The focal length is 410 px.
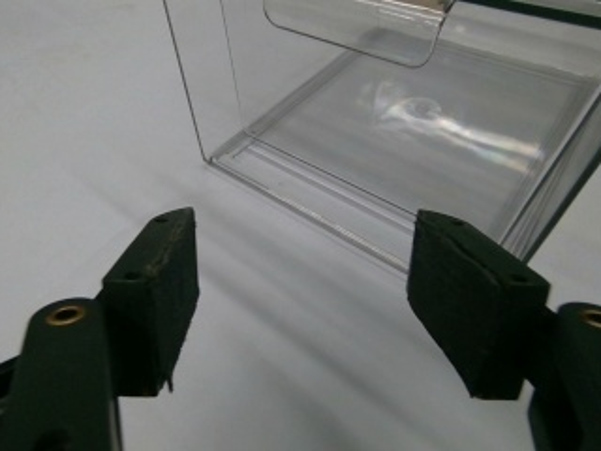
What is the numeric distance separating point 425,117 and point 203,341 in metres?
0.182

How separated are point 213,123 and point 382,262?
4.62 inches

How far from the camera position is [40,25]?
34.6 cm

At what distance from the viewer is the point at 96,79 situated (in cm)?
28.4

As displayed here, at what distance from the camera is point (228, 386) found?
0.494 feet

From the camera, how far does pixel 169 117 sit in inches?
9.96

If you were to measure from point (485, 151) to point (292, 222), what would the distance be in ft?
0.380

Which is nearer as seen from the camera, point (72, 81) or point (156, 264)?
point (156, 264)

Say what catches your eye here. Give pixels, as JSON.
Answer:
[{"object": "clear box", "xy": [438, 123]}]

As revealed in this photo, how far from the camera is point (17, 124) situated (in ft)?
0.824

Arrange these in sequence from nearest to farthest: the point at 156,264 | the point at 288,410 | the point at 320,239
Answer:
the point at 156,264 → the point at 288,410 → the point at 320,239

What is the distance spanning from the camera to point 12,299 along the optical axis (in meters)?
0.172

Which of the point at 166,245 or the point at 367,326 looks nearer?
the point at 166,245

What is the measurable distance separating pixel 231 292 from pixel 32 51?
0.951 feet

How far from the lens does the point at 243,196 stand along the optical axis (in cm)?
21.1

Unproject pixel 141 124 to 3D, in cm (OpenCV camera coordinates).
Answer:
(-9.9, -6.3, 24.8)

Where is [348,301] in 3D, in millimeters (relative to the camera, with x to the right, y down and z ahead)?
(20, 32, 173)

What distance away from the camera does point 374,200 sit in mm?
210
